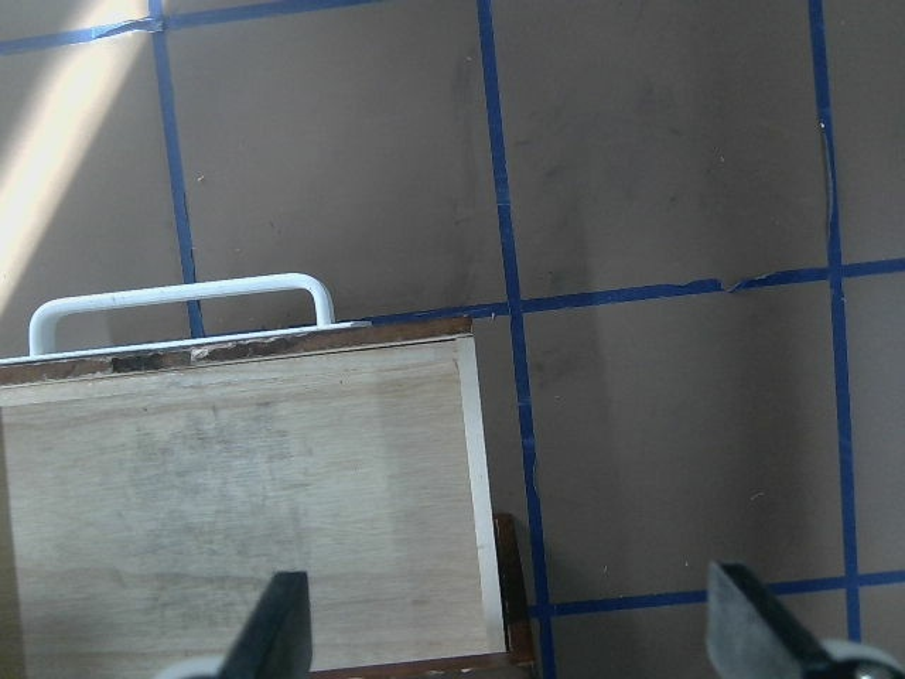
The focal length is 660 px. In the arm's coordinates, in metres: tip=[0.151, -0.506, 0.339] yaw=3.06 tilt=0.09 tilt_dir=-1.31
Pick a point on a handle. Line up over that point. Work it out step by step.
Handle: at (43, 328)
Spot straight below the gripper: (488, 407)
Error right in the image ≈ -0.242 m
Error up in the image ≈ 0.066 m
Image right, in the arm's axes = (cos(yaw), sin(yaw)) = (cos(3.06), sin(3.06)) = (-0.997, 0.082)
Image up, in the arm's axes = (-sin(yaw), cos(yaw)) = (-0.082, -0.997)
Move = error right × image right + error up × image up = -0.242 × (-0.997, 0.082) + 0.066 × (-0.082, -0.997) = (0.236, -0.086) m
New position = tip + move = (0.151, -0.506) + (0.236, -0.086) = (0.387, -0.592) m
Distance to move = √(0.236² + (-0.086)²) = 0.251 m
Lined up before the move (within 0.02 m)? 0.251 ≥ 0.02, so no
